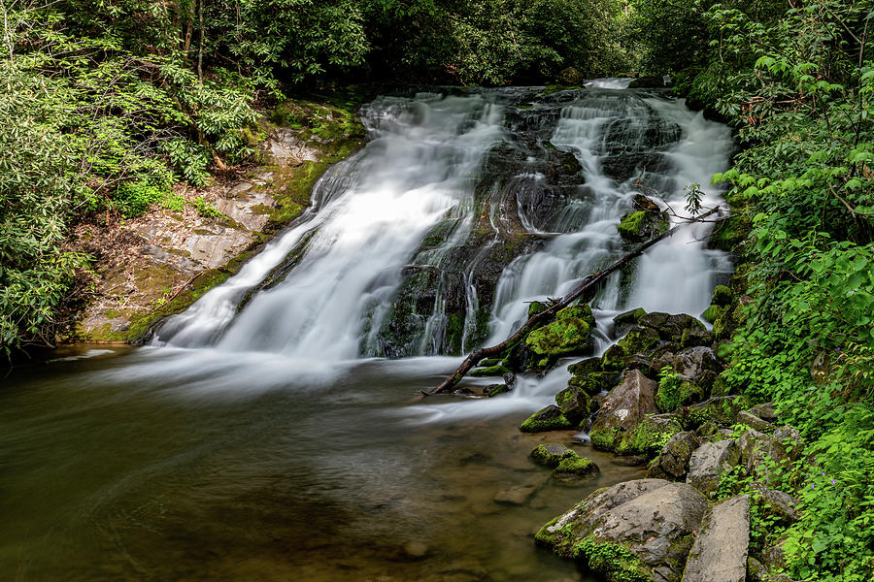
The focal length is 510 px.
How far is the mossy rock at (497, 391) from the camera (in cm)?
636.3
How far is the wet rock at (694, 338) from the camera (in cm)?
569.9
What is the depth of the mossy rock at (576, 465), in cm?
416.8
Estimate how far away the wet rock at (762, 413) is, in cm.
387.7
